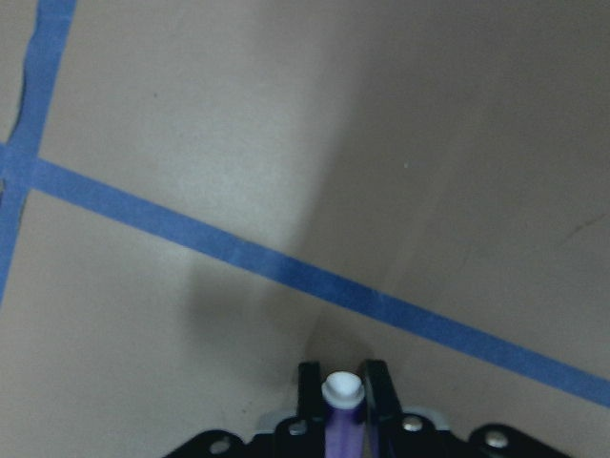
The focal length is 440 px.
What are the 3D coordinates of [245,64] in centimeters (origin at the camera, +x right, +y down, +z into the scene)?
(-2.2, -5.6, 15.0)

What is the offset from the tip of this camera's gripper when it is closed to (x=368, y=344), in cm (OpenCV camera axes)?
(1.1, -1.3, 1.1)

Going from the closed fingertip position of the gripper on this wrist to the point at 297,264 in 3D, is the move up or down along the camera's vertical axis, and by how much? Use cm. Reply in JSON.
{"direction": "up", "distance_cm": 4.5}

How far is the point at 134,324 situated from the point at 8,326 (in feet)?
0.169

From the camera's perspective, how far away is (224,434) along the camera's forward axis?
107mm

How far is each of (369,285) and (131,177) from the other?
3.76 inches

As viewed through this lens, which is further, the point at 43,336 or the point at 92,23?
the point at 43,336

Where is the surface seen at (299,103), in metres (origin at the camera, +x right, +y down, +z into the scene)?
(-0.003, -0.043, 0.154)

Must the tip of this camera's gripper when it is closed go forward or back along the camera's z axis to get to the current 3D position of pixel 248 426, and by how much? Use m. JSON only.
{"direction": "forward", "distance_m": 0.021}

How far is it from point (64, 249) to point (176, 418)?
0.080 m

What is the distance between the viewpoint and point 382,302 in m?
0.167

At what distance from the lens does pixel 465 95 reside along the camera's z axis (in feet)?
0.499

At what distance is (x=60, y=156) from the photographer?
157 millimetres

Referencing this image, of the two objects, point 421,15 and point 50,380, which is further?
point 50,380

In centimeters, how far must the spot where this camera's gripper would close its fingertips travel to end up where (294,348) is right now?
2.4

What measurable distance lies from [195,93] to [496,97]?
104mm

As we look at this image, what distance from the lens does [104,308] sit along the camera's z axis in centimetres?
17.0

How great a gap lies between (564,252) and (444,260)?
0.145ft

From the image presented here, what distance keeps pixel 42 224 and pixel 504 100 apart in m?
0.172

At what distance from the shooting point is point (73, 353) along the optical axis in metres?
0.174

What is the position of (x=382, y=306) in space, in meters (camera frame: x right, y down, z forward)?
(0.028, 0.030, 0.167)

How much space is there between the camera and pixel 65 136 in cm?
15.6

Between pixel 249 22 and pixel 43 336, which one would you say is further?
pixel 43 336

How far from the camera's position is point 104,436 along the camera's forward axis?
0.180m

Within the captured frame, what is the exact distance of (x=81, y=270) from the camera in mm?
167
